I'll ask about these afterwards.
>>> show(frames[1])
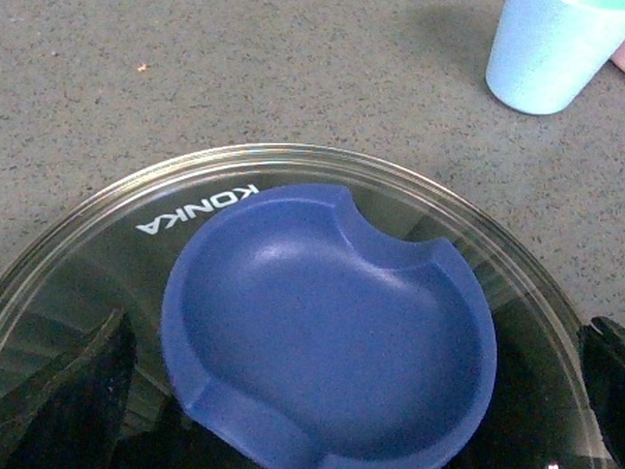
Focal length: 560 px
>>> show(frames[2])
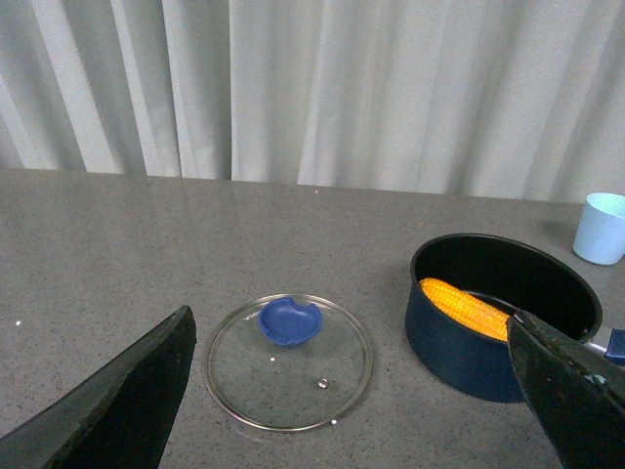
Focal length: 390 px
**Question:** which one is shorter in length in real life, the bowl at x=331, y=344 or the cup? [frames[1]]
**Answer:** bowl

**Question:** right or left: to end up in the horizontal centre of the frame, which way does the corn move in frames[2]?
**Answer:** left

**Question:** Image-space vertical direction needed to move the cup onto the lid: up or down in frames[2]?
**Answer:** down

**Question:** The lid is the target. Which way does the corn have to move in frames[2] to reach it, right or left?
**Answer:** left

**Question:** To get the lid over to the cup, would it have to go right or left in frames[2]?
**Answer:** right

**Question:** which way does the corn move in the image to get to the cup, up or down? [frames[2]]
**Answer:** up

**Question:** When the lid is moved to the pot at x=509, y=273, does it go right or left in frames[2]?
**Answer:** right

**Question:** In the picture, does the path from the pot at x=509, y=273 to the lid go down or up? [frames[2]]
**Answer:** down

